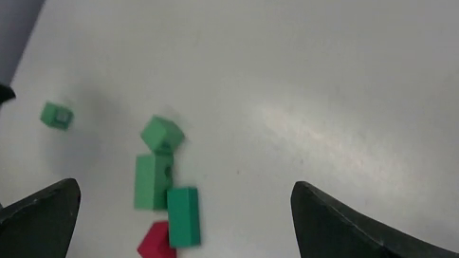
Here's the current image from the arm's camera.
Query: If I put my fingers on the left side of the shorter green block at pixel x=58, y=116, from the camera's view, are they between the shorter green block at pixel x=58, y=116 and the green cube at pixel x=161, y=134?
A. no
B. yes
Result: A
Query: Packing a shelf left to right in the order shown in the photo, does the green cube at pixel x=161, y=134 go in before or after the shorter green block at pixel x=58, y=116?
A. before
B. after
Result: B
